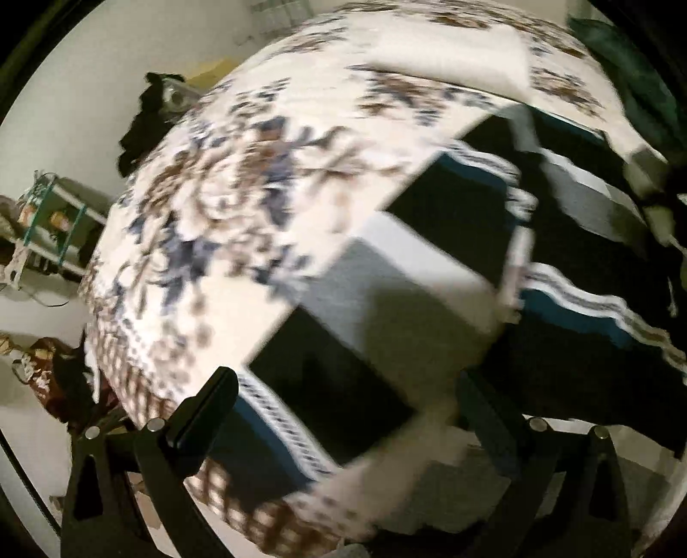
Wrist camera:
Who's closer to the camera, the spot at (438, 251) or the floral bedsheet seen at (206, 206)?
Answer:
spot at (438, 251)
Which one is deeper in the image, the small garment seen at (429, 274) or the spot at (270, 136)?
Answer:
spot at (270, 136)
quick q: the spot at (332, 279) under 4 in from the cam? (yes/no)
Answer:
no
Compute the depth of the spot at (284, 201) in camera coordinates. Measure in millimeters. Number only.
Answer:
245
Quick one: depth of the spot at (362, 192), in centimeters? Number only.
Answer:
23
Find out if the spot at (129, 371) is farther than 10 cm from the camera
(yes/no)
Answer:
yes
